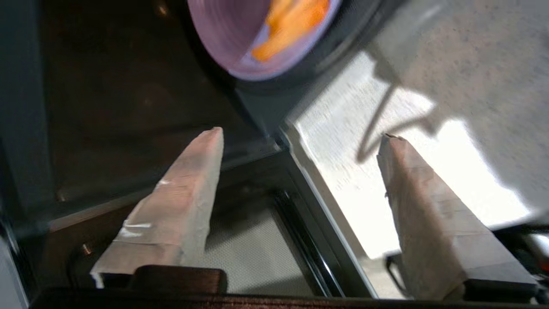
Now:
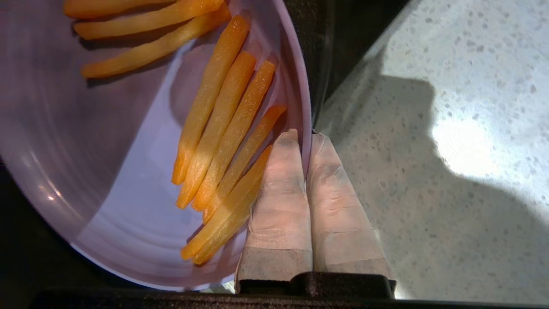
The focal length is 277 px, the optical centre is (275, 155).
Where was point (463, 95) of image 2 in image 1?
out of view
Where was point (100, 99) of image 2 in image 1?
out of view
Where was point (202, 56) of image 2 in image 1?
out of view
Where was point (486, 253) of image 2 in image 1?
[530, 122]
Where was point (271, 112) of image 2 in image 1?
out of view
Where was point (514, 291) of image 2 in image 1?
out of view
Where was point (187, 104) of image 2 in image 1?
out of view
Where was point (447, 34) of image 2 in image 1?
out of view
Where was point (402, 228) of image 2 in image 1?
[457, 99]
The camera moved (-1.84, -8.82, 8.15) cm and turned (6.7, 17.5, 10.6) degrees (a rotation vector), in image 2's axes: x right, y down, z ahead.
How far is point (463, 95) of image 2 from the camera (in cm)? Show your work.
In image 1: out of view, so can't triangulate
Estimated depth ≈ 15.8 cm
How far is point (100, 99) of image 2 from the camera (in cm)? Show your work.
In image 1: out of view, so can't triangulate
Estimated depth ≈ 19.1 cm
